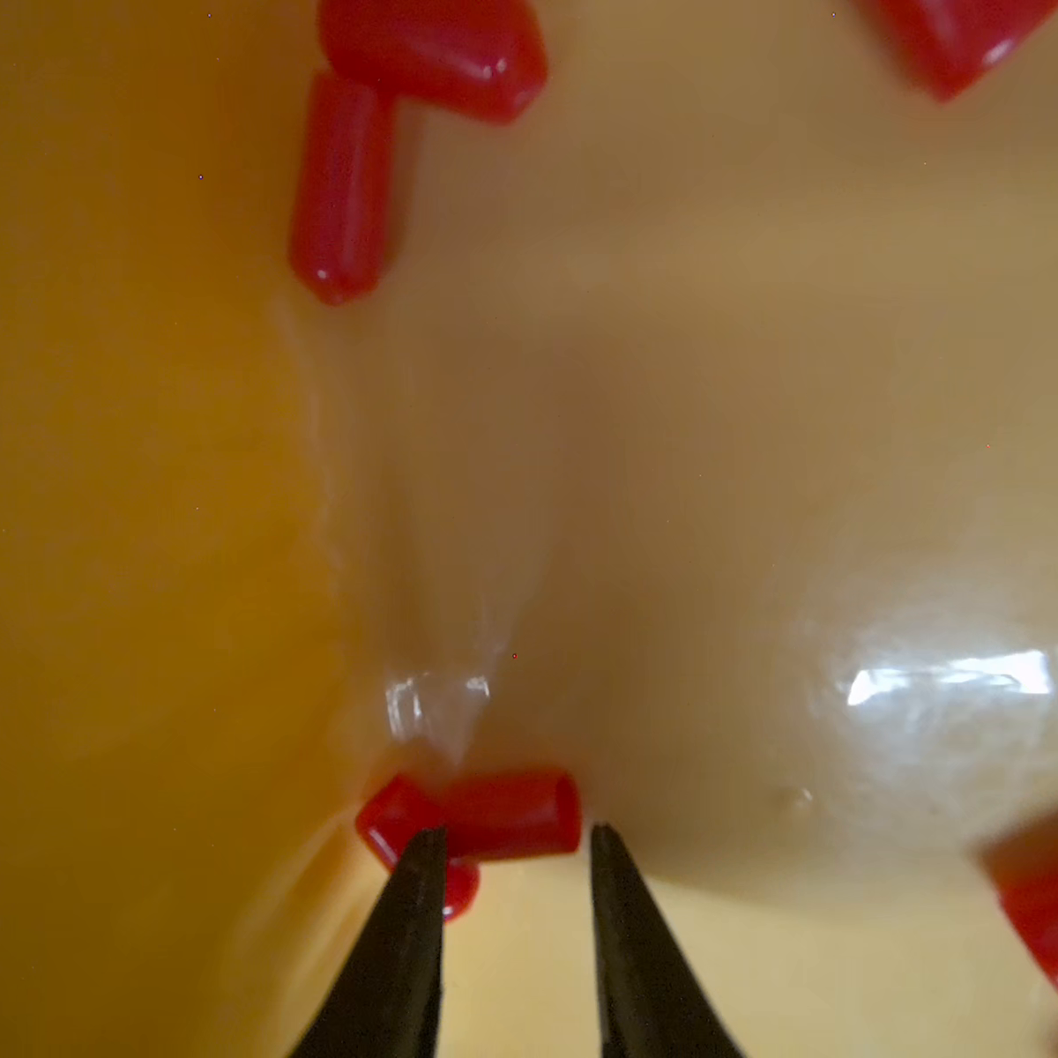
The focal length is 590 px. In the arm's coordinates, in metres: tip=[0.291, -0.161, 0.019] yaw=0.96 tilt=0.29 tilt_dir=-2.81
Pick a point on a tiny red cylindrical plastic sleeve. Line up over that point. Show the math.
Tiny red cylindrical plastic sleeve: at (516, 817)
Going straight down, the gripper lands at: (516, 853)
Offset right in the image ≈ 0.000 m
Offset up in the image ≈ 0.006 m
Image right, in the arm's axes = (cos(yaw), sin(yaw)) = (cos(0.96), sin(0.96)) = (0.574, 0.819)
Image up, in the arm's axes = (-sin(yaw), cos(yaw)) = (-0.819, 0.574)
Move = offset right × image right + offset up × image up = 0.000 × (0.574, 0.819) + 0.006 × (-0.819, 0.574) = (-0.005, 0.003) m
New position = tip + move = (0.291, -0.161) + (-0.005, 0.003) = (0.286, -0.158) m
Length of the move = √((-0.005)² + 0.003²) = 0.006 m
Already lined up (within 0.02 m)? 0.006 < 0.02, so yes
